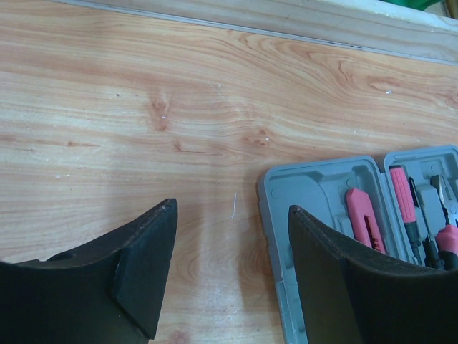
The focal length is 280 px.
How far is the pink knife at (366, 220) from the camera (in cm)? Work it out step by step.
Real size: about 2.3 cm
Endpoints: (352, 225), (375, 218)
Size in pixels = sqrt((375 - 352)^2 + (225 - 218)^2) = 24 px
Depth = focal length * real size / size in pixels = 280 * 2.3 / 24 = 26.8 cm
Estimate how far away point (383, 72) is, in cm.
32.8
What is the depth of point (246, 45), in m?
0.267
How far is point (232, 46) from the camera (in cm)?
26.1
